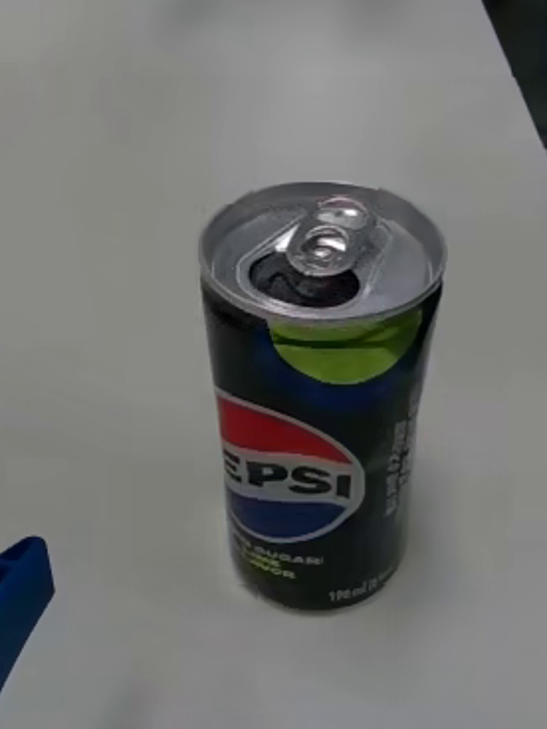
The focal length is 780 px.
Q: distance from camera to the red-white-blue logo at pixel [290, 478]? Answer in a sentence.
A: The estimated depth of the red-white-blue logo at pixel [290, 478] from the camera is 17.9 centimeters.
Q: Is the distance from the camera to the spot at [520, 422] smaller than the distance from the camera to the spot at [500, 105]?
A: Yes.
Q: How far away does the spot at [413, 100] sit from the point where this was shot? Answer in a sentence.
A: In camera coordinates, the spot at [413, 100] has a depth of 46.5 centimeters.
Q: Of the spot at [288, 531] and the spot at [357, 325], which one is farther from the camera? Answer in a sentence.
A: Out of the spot at [357, 325] and the spot at [288, 531], the one further from the camera is the spot at [288, 531].
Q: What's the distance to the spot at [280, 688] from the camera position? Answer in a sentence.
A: Looking through the camera, the spot at [280, 688] is about 19.9 centimeters away.
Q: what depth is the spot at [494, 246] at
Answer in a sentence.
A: The spot at [494, 246] lies at roughly 34.5 centimeters from the camera.
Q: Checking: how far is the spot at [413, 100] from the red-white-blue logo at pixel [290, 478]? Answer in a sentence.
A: The distance from the spot at [413, 100] to the red-white-blue logo at pixel [290, 478] is 35.1 centimeters.
